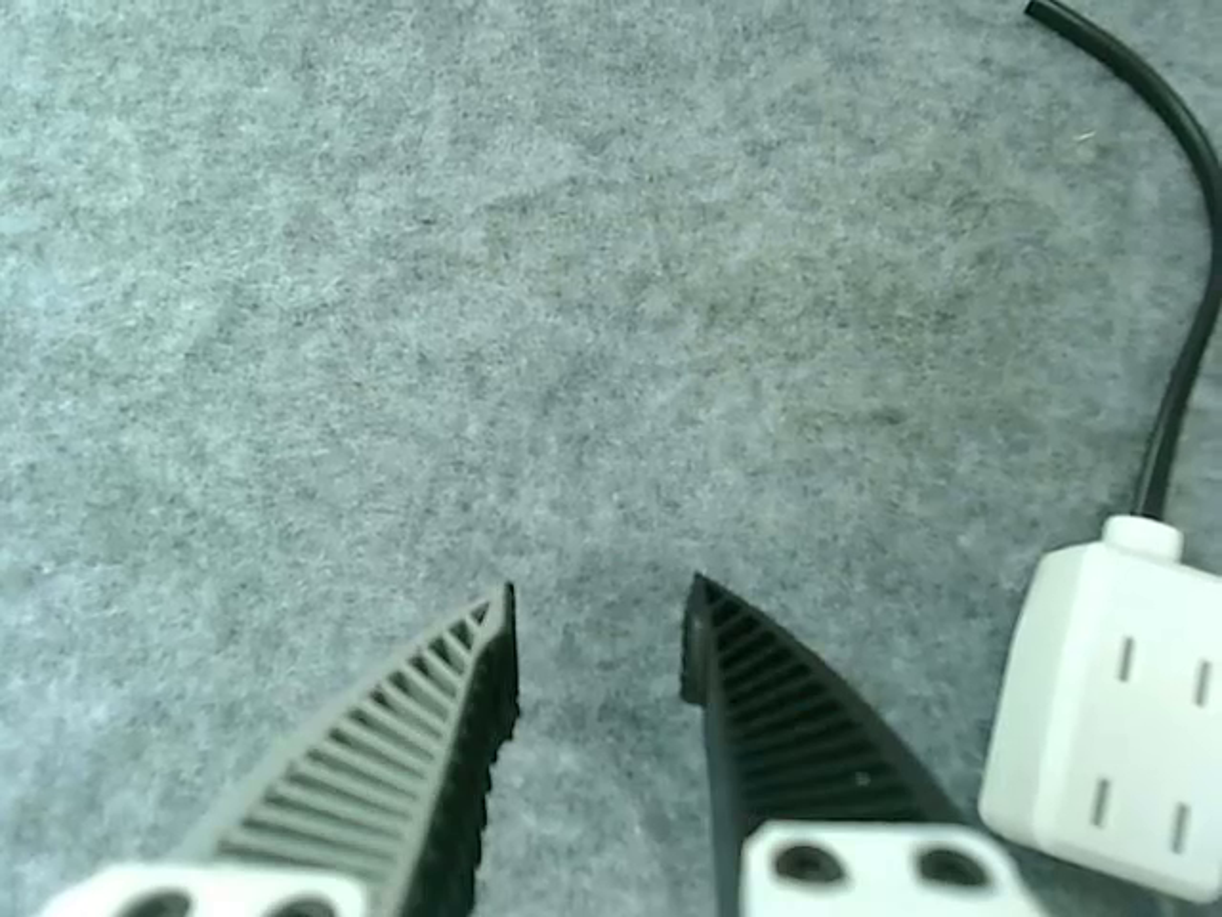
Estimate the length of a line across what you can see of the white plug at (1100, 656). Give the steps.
True span ≈ 4.9 cm
Endpoints: (1100, 541), (1100, 870)
Span in the image = 870 - 541 = 329 px
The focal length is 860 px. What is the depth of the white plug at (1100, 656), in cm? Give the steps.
Distance from the camera = focal length * true span / span in the image = 860 * 4.9 / 329 = 12.8 cm
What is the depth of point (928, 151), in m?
0.18
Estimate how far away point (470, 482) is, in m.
0.16
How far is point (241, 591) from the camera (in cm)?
16.1
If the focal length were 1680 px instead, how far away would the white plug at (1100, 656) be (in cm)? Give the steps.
Distance from the camera = focal length * true span / span in the image = 1680 * 4.9 / 329 = 25.0 cm
